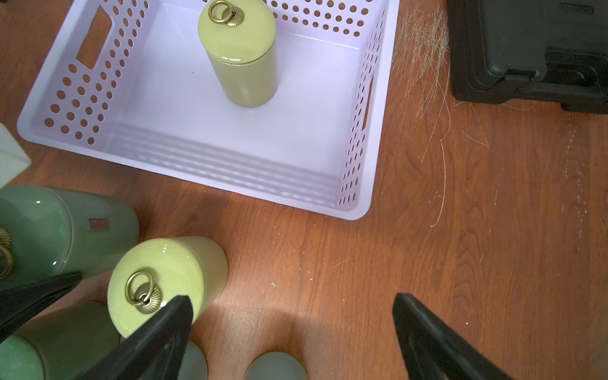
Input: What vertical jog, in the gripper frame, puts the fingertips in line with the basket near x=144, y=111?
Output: 1.8 in up
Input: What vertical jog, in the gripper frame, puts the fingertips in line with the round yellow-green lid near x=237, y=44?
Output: 4.4 in up
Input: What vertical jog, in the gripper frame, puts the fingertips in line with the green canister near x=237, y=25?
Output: 5.0 in up
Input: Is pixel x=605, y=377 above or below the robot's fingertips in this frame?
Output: below
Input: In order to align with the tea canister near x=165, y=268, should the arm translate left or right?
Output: left
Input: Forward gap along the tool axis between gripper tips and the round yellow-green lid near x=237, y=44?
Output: 7.3 in
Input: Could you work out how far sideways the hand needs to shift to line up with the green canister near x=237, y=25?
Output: 2.3 in left
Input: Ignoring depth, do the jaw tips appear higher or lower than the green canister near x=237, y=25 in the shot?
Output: lower
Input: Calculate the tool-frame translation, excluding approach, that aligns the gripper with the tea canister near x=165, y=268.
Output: 4.1 in left and 1.7 in down
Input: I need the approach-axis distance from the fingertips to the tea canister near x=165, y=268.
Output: 2.5 in
